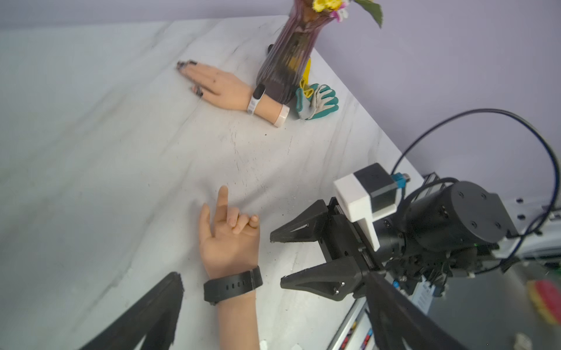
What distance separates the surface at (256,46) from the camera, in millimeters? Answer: about 577 mm
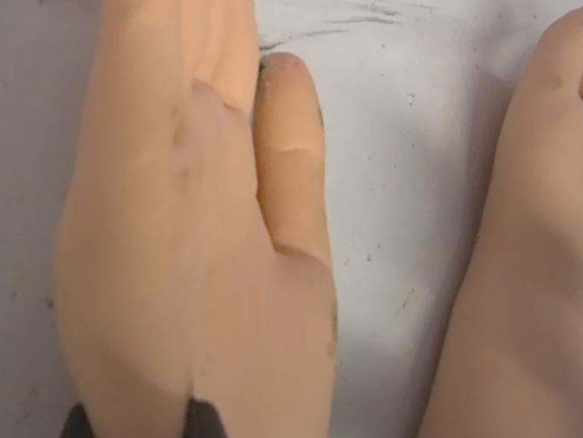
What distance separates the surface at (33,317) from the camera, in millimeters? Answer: about 124 mm
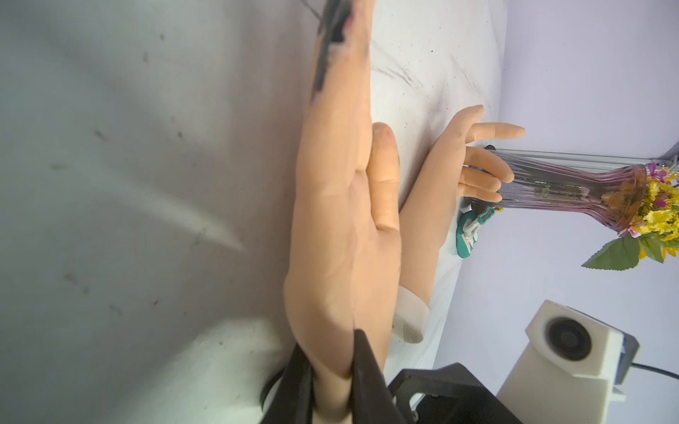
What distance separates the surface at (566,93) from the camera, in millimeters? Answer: about 561 mm
